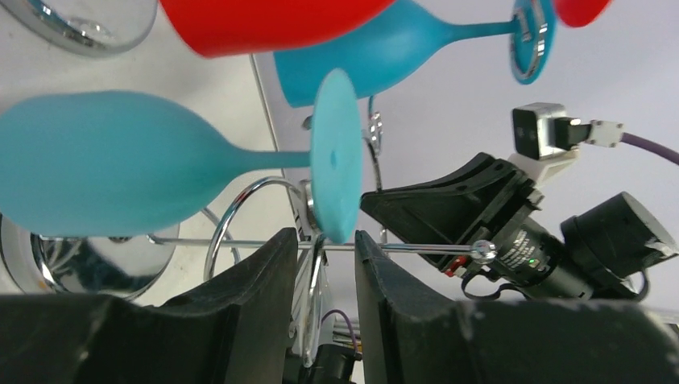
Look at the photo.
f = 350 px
1. How far does the point at (233, 16) lie from the point of view of this shot?
Around 14 centimeters.
2. The point at (50, 177) or the point at (330, 62), farther from camera?
The point at (330, 62) is farther.
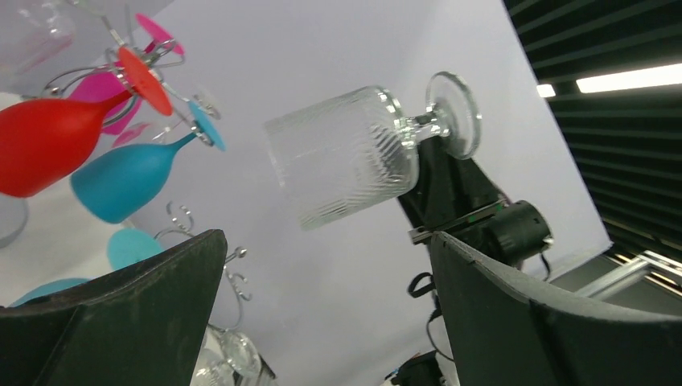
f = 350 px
3. How far does the point at (58, 234) lie from the point of view of this shot?
Around 57 centimeters.
4. The point at (548, 83) or the point at (567, 45), farther from camera?
The point at (548, 83) is farther.
